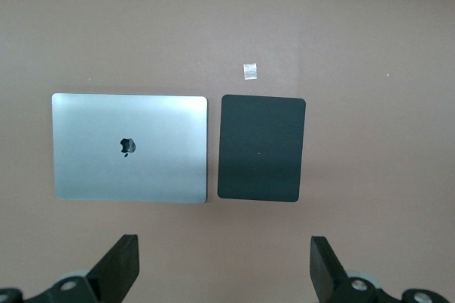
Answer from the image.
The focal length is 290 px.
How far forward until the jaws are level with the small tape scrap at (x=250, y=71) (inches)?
16.3 in more.
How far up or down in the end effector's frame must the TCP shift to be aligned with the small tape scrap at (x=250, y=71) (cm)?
You'd move 14.4 cm up.
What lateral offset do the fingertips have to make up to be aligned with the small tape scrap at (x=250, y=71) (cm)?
Just about 2.3 cm right.
